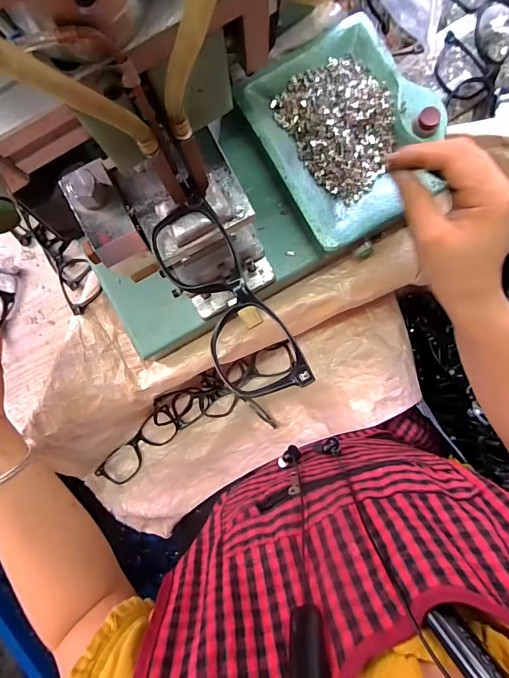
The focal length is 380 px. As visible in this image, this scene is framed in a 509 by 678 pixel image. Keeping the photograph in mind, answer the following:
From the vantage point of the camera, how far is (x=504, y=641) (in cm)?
18.2

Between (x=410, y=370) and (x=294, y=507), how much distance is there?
0.288 meters

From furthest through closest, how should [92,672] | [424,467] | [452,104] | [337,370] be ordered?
[337,370]
[452,104]
[424,467]
[92,672]

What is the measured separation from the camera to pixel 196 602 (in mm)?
265

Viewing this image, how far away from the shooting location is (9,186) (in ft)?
0.574

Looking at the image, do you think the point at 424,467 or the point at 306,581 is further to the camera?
the point at 424,467

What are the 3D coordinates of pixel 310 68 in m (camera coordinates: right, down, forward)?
(0.054, -0.261, 0.365)

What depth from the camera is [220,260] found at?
0.313m

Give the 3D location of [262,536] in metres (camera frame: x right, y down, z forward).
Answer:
(0.006, 0.151, 0.289)

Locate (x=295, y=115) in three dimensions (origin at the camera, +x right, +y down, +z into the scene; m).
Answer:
(0.040, -0.216, 0.366)

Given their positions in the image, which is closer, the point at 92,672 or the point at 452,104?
the point at 92,672

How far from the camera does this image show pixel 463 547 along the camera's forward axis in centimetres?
22.7

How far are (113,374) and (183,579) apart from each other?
0.215m

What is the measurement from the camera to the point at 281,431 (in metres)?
0.492

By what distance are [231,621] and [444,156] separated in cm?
33.8

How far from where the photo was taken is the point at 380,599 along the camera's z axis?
0.708 ft

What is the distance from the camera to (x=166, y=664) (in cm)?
22.4

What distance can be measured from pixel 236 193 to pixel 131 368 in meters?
0.243

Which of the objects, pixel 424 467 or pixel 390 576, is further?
pixel 424 467

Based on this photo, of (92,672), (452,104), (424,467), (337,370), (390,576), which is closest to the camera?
(390,576)

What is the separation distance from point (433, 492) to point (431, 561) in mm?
68

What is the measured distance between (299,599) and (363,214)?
1.040 feet

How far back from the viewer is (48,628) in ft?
1.093
